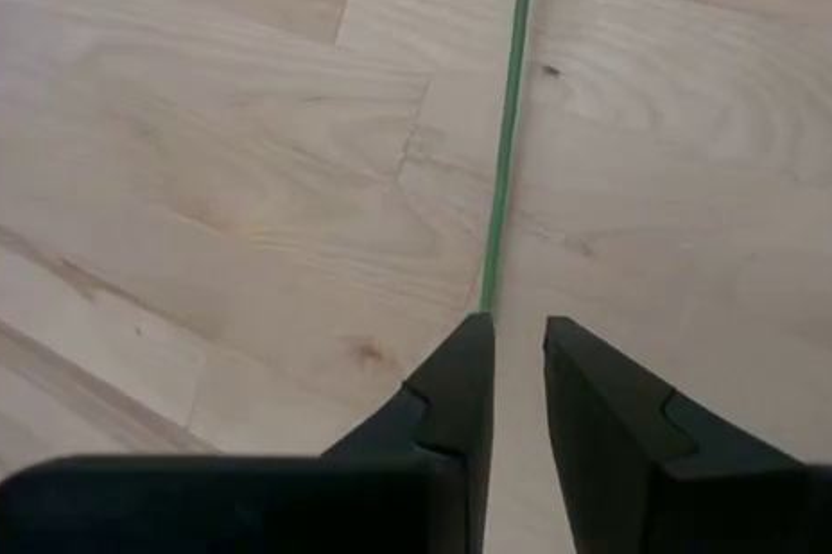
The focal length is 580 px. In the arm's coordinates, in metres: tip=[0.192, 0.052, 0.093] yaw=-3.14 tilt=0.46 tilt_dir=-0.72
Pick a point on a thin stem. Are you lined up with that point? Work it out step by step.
Thin stem: pixel (508, 124)
Spot straight below the gripper: (599, 271)
Offset right in the image ~ -0.034 m
Offset up in the image ~ 0.053 m
Image right, in the arm's axes = (cos(yaw), sin(yaw)) = (cos(-3.14), sin(-3.14)) = (-1.000, -0.002)
Image up, in the arm's axes = (-sin(yaw), cos(yaw)) = (0.002, -1.000)
Move = offset right * image right + offset up * image up = -0.034 * (-1.000, -0.002) + 0.053 * (0.002, -1.000) = (0.034, -0.053) m
New position = tip + move = (0.192, 0.052) + (0.034, -0.053) = (0.226, -0.001) m
Length of the move = sqrt(0.034**2 + (-0.053)**2) = 0.063 m
Lined up (within 0.02 m)? 0.063 >= 0.02, so no
